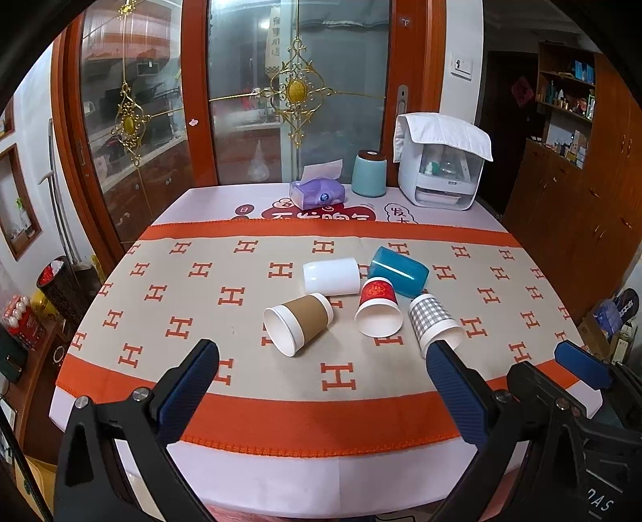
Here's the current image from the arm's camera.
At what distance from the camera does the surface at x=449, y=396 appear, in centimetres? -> I'd say 8.2 centimetres.
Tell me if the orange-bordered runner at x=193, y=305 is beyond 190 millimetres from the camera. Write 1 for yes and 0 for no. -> 1
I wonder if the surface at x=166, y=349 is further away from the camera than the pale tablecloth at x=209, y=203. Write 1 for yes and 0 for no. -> 0
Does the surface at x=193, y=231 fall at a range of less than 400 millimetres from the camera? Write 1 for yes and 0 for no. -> 0
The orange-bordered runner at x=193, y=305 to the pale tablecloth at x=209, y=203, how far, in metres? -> Best guess: 0.430 metres.
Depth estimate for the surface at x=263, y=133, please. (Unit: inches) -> The surface at x=263, y=133 sits about 29.1 inches away.
